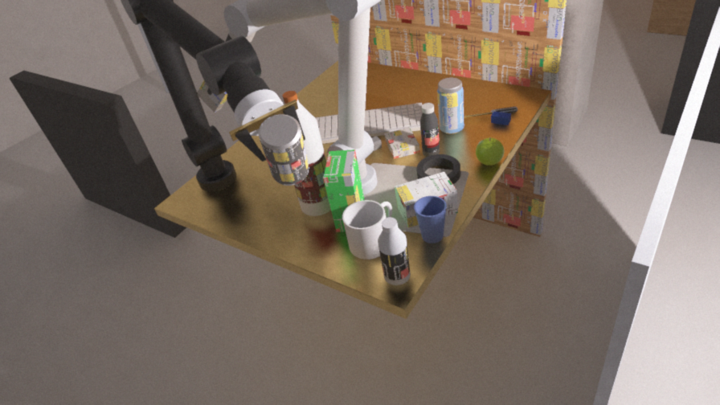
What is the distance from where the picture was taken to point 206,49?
953 millimetres

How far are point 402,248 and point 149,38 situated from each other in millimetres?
716

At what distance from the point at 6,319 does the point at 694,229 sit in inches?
101.03

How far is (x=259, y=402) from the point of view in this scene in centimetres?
161.0

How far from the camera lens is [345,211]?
1.15 m

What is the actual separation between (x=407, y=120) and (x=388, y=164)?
0.19 meters

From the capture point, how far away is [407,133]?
4.777 ft

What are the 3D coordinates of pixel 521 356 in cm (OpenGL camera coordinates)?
(48.7, -46.3, -159.6)

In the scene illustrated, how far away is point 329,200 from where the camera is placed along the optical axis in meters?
1.17

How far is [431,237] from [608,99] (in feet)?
6.05

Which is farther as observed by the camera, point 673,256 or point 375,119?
point 673,256

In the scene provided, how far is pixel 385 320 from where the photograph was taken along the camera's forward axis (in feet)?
5.81

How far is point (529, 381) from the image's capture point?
5.030ft

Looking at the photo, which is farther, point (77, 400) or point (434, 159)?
point (77, 400)

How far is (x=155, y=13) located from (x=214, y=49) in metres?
0.23

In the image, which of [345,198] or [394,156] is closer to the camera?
[345,198]

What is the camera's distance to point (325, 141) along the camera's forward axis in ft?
4.99

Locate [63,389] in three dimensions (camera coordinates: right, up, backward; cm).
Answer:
(-97.7, -61.6, -175.0)

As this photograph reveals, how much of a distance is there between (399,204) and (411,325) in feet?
2.14

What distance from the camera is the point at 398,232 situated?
1022mm

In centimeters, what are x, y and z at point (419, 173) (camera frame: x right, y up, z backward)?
(14.7, 7.1, -131.6)

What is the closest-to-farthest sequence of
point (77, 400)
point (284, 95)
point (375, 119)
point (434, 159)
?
point (284, 95), point (434, 159), point (375, 119), point (77, 400)

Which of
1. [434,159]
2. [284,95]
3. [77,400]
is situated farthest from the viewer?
[77,400]
